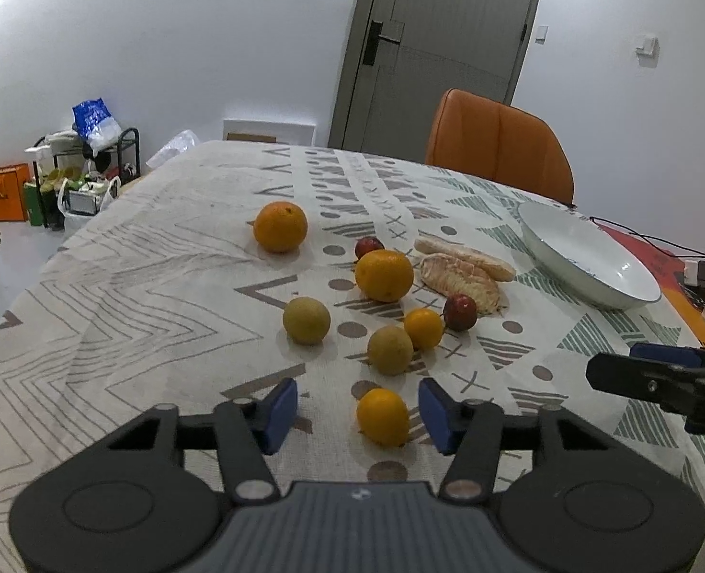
Q: Which is the closer of the two, pixel 240,206 or pixel 120,84?
A: pixel 240,206
Q: Depth reading at pixel 222,91? Use m.
A: 1.45
Q: farther from camera: pixel 386,152 or pixel 531,235?
A: pixel 386,152
Q: Between pixel 509,338 and pixel 251,54, which is at greater depth?
A: pixel 251,54
Q: How distant is pixel 509,338 from pixel 251,54? Use m.
A: 1.70
Q: Kindly provide the distance between pixel 386,152 and pixel 120,84. Use m.
A: 1.45
